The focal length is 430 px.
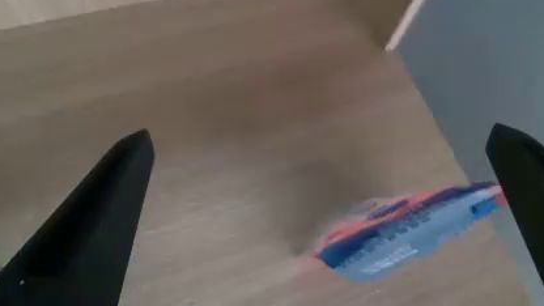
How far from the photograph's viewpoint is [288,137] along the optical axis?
470mm

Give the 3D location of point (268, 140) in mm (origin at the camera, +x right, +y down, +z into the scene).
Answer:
(-3, -14, 464)

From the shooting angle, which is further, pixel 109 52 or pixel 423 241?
pixel 109 52

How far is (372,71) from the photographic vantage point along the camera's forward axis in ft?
1.71

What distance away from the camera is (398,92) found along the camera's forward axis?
51.7 centimetres

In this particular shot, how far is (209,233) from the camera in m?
0.42

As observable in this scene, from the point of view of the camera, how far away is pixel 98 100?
449 millimetres

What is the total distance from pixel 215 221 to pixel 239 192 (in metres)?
0.04

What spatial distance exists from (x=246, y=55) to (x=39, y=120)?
0.755 ft

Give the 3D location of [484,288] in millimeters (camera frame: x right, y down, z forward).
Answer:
(226, 144, 437)

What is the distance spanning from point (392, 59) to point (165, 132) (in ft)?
0.97

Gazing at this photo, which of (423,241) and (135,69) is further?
(135,69)

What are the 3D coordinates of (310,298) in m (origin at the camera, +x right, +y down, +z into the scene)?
(0.038, 0.142, 0.408)

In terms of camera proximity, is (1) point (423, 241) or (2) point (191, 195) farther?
(2) point (191, 195)

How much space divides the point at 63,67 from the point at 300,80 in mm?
258

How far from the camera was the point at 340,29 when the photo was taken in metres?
0.54

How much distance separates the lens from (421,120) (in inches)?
19.95

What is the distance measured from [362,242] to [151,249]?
20.5cm

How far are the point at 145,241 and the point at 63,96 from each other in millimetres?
177

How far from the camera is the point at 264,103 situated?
0.48 m

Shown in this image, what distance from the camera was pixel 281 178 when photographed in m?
0.45
